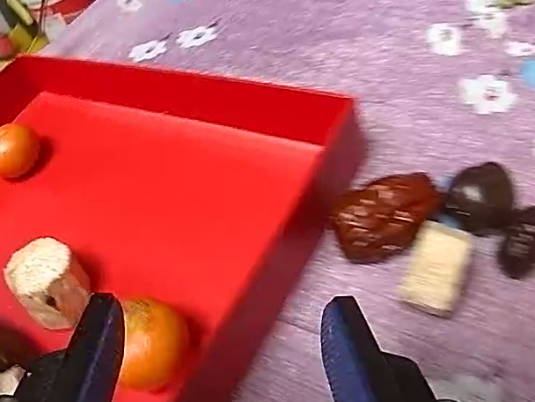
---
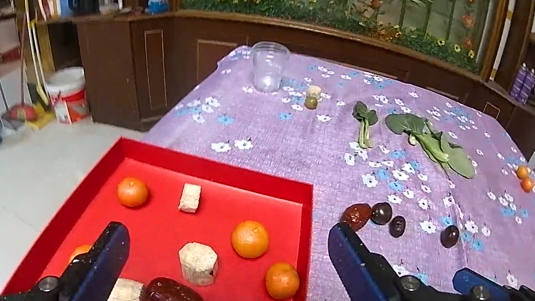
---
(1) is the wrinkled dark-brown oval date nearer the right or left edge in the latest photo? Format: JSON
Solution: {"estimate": "left"}
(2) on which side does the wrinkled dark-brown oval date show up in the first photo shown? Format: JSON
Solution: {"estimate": "right"}
